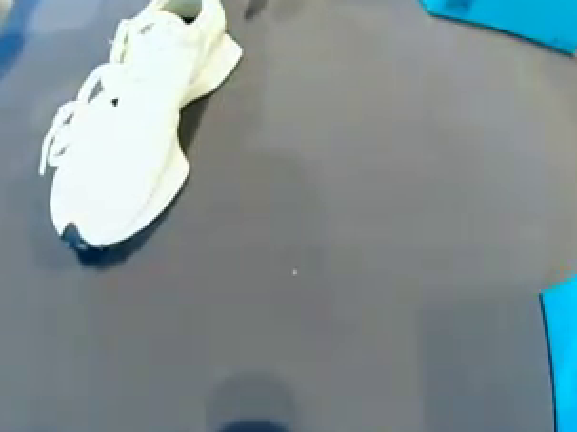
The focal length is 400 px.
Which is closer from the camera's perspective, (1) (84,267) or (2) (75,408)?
(2) (75,408)

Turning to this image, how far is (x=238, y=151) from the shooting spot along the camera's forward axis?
1.223ft

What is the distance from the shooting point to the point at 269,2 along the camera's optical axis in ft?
1.604

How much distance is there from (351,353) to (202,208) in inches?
6.85

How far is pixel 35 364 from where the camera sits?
271 millimetres

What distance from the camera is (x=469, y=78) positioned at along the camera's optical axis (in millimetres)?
455

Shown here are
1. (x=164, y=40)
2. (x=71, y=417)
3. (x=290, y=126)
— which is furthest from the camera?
(x=290, y=126)

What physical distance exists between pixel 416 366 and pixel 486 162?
0.234 metres

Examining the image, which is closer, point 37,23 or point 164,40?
point 164,40

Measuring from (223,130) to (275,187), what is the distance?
81 mm

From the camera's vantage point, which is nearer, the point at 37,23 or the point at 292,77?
the point at 292,77

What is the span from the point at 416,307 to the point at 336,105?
0.216m

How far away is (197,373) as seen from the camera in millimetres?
281

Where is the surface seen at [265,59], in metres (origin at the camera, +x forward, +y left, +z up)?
(0.433, 0.021, 0.180)

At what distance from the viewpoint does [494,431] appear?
276 millimetres

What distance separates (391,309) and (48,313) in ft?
0.958

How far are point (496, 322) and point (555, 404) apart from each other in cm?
10.5

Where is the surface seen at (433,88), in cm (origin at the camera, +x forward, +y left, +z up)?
(43.6, -17.0, 15.7)

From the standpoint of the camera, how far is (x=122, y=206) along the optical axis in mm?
300

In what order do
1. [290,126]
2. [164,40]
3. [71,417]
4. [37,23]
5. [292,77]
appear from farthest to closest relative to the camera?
[37,23], [292,77], [290,126], [164,40], [71,417]

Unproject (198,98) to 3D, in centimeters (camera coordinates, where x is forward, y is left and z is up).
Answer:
(40.2, 8.8, 12.7)

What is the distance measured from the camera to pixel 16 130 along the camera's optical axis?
1.245ft

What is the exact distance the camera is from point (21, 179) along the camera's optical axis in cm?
35.0
